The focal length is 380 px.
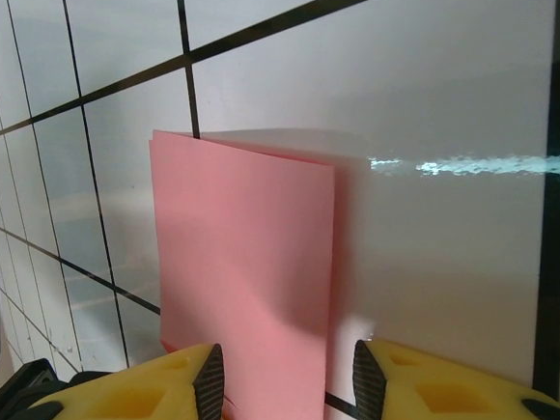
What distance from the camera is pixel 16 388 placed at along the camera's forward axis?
16.8cm

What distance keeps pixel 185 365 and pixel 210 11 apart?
0.095m

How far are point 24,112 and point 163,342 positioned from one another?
20.9 centimetres

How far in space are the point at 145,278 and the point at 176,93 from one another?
9.0 centimetres

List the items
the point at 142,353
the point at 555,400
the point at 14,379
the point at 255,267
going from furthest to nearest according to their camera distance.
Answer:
the point at 142,353 > the point at 14,379 > the point at 255,267 > the point at 555,400

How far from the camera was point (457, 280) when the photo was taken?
0.242 feet

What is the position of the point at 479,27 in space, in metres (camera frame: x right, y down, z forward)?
(0.033, -0.030, 0.064)

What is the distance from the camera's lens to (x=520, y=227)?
64 mm

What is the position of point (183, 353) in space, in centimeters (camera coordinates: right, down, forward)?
(-2.1, 3.1, 8.2)

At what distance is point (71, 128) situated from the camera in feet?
0.687

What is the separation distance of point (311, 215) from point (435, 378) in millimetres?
46

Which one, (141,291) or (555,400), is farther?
(141,291)

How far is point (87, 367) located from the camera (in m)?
0.284

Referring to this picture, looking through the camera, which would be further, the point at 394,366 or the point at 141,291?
the point at 141,291

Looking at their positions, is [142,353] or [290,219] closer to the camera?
[290,219]

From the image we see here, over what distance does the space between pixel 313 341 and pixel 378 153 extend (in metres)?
0.056

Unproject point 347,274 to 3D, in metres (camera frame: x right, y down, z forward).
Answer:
(0.016, 0.016, 0.093)

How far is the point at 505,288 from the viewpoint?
6.8 cm

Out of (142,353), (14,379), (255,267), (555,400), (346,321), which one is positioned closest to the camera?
(555,400)

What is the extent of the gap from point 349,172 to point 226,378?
96mm

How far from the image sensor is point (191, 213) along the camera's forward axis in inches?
5.42

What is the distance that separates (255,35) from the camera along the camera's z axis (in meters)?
0.100

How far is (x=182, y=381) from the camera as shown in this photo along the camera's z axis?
0.229ft
